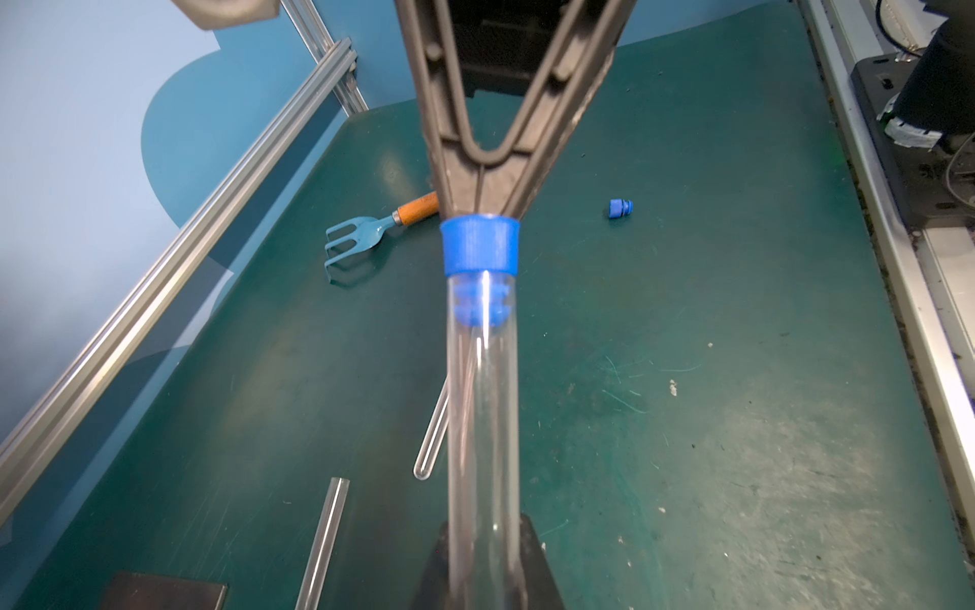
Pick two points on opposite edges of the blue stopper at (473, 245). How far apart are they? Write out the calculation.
True span ~ 1.5 cm
Edges: (443, 246), (517, 244)
Span in the image = sqrt((517 - 443)**2 + (246 - 244)**2) = 74 px
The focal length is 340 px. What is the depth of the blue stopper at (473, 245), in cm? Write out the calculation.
Depth = focal length * true span / span in the image = 340 * 1.5 / 74 = 6.9 cm
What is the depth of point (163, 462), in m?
0.358
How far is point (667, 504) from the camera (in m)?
0.210
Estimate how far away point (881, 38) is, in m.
0.332
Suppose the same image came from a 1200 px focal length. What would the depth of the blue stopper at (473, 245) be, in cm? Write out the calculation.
Depth = focal length * true span / span in the image = 1200 * 1.5 / 74 = 24.3 cm
